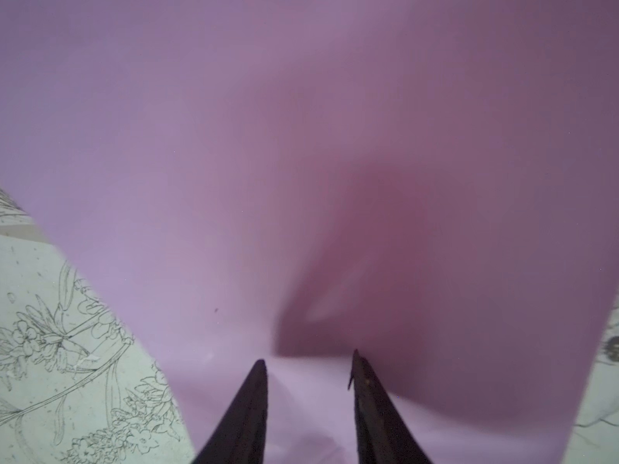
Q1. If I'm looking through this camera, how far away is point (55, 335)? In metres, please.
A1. ~0.164 metres.

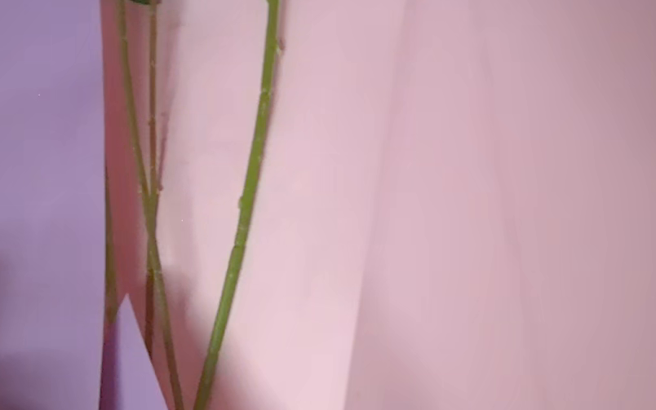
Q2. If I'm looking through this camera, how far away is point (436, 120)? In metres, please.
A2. ~0.211 metres.

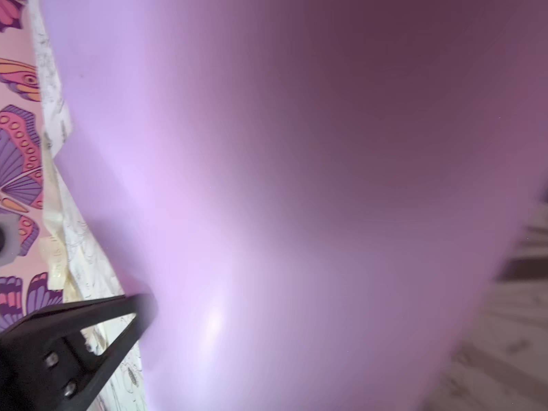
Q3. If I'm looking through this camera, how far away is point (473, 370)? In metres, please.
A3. ~0.063 metres.

